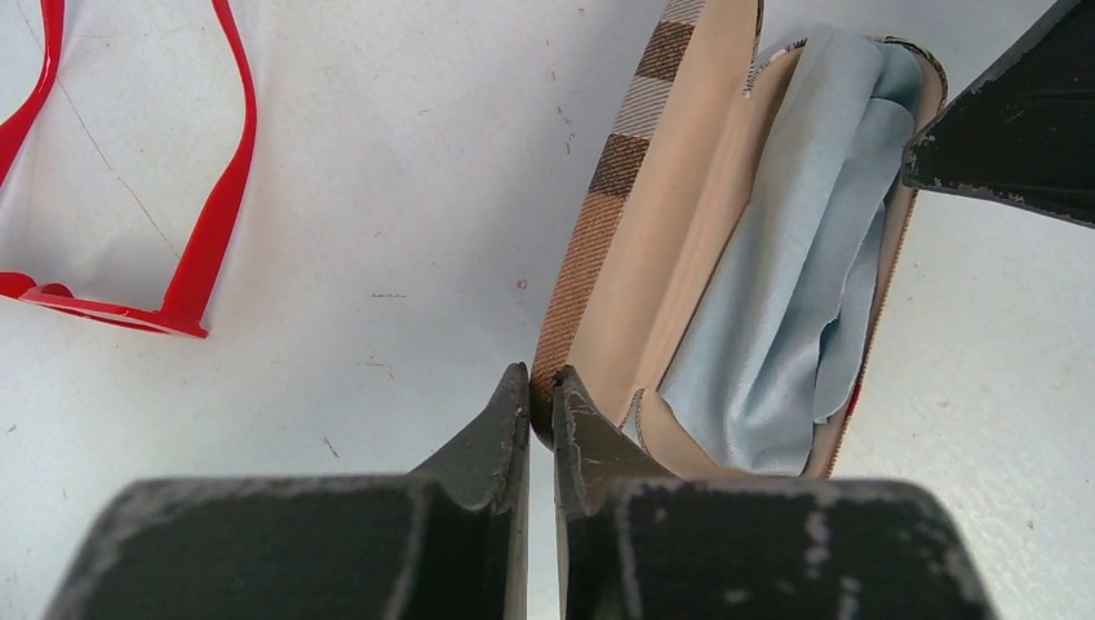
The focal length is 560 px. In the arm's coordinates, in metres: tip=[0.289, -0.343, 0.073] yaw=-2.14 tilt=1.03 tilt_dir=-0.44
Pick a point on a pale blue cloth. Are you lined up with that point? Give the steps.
Pale blue cloth: pixel (762, 373)
Where the gripper would land, going straight down: (579, 381)
Error right in the image ≈ 0.063 m
Error up in the image ≈ 0.002 m
Image right, in the arm's axes = (cos(yaw), sin(yaw)) = (cos(-2.14), sin(-2.14)) = (-0.539, -0.842)
Image up, in the arm's axes = (-sin(yaw), cos(yaw)) = (0.842, -0.539)
Move = error right * image right + error up * image up = 0.063 * (-0.539, -0.842) + 0.002 * (0.842, -0.539) = (-0.032, -0.054) m
New position = tip + move = (0.289, -0.343) + (-0.032, -0.054) = (0.257, -0.397) m
Length of the move = sqrt((-0.032)^2 + (-0.054)^2) = 0.063 m
Lined up (within 0.02 m)? 0.063 >= 0.02, so no
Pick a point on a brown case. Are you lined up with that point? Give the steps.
Brown case: pixel (674, 173)
Where the gripper would land, going straight down: (579, 381)
Error right in the image ≈ 0.036 m
Error up in the image ≈ 0.059 m
Image right, in the arm's axes = (cos(yaw), sin(yaw)) = (cos(-2.14), sin(-2.14)) = (-0.539, -0.842)
Image up, in the arm's axes = (-sin(yaw), cos(yaw)) = (0.842, -0.539)
Move = error right * image right + error up * image up = 0.036 * (-0.539, -0.842) + 0.059 * (0.842, -0.539) = (0.030, -0.062) m
New position = tip + move = (0.289, -0.343) + (0.030, -0.062) = (0.319, -0.405) m
Length of the move = sqrt(0.030^2 + (-0.062)^2) = 0.069 m
Lined up (within 0.02 m)? 0.069 >= 0.02, so no
